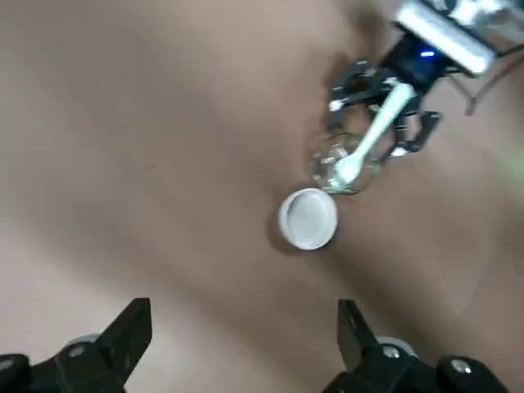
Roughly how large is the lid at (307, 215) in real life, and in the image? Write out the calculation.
Actual size ≈ 8.7 cm
Opposite edges: (307, 187), (307, 250)
Size in pixels = 250 - 187 = 63 px
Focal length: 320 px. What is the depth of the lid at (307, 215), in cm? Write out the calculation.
Depth = focal length * actual size / size in pixels = 320 * 8.7 / 63 = 44.2 cm
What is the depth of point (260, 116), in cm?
43.4
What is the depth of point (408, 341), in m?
0.515
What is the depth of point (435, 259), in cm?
54.9
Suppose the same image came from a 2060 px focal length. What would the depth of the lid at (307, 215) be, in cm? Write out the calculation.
Depth = focal length * actual size / size in pixels = 2060 * 8.7 / 63 = 284.5 cm
